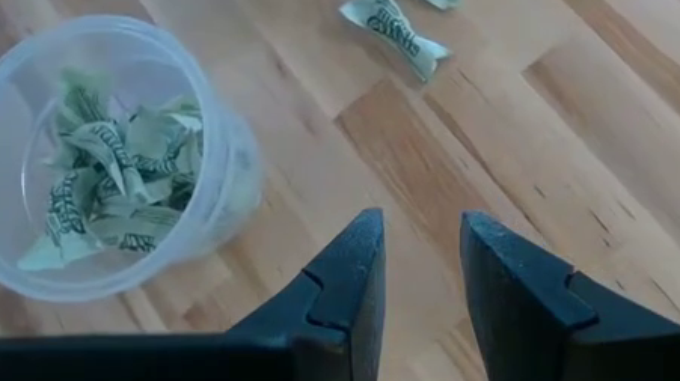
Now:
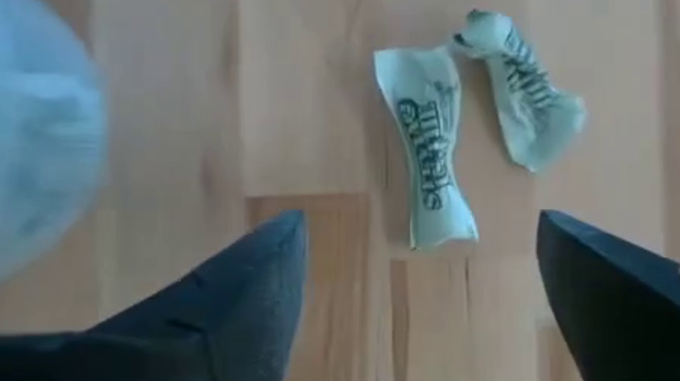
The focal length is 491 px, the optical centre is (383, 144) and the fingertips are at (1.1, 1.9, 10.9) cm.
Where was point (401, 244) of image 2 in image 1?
[419, 84]
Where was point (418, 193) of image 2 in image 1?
[406, 52]
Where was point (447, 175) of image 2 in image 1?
[411, 32]
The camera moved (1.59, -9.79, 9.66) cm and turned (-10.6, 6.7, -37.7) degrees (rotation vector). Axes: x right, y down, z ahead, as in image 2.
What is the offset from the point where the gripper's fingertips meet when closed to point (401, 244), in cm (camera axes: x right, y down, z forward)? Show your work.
Match in image 1: (419, 84)
Lens distortion: small
Without the rotation = (419, 84) rotated by (10.6, -6.7, 37.7) degrees = (425, 14)
Parallax in y = 14 − 244 = -230 px
Pixels from centre = 14 − 144 = -130 px
Depth = (focal length × move down − pixels from centre × move ahead) / parallax = (491 × (-9.79) − (-130) × 9.66) / (-230) = (-4806.89 − (-1255.8)) / (-230) = -3551.09 / (-230) = 15.4 cm
Right of the camera = (x − centre x) × depth / focal length = (401 − 383) × 15.4 / 491 = 0.6 cm
Down from the camera = (y − centre y) × depth / focal length = (244 − 144) × 15.4 / 491 = 3.1 cm
From the fingertips = (right, down, depth) − fingertips = (0.6, 3.1, 15.4) − (1.1, 1.9, 10.9) = (-0.5, 1.2, 4.5) cm
If I closed now, would that point be between the fingertips? no
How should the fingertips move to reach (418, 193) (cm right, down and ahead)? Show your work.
Match in image 1: (406, 52)
Lens distortion: small
Without the rotation = (406, 52) rotated by (10.6, -6.7, 37.7) degrees = (436, -22)
Parallax in y = -22 − 193 = -215 px
Pixels from centre = -22 − 144 = -166 px
Depth = (focal length × move down − pixels from centre × move ahead) / parallax = (491 × (-9.79) − (-166) × 9.66) / (-215) = (-4806.89 − (-1603.56)) / (-215) = -3203.33 / (-215) = 14.9 cm
Right of the camera = (x − centre x) × depth / focal length = (418 − 383) × 14.9 / 491 = 1.1 cm
Down from the camera = (y − centre y) × depth / focal length = (193 − 144) × 14.9 / 491 = 1.5 cm
From the fingertips = (right, down, depth) − fingertips = (1.1, 1.5, 14.9) − (1.1, 1.9, 10.9) = (0.0, -0.4, 4.0) cm
If I closed now, would that point be between the fingertips? no
